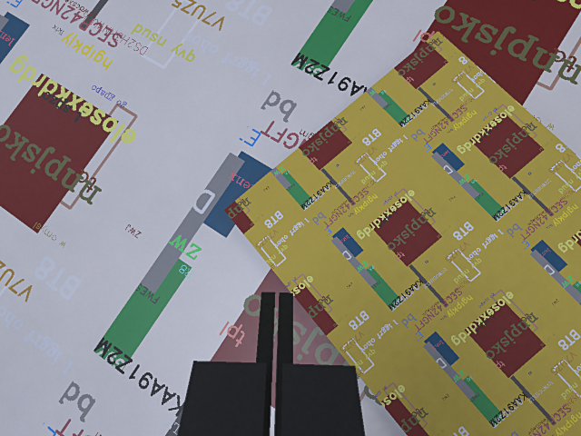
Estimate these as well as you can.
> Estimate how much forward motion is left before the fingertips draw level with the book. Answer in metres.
0.135 m
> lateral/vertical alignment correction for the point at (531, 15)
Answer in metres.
Right 0.140 m / up 0.031 m
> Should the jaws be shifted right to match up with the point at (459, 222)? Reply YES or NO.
YES
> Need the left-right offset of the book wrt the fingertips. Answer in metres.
Right 0.078 m
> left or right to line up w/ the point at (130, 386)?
Left
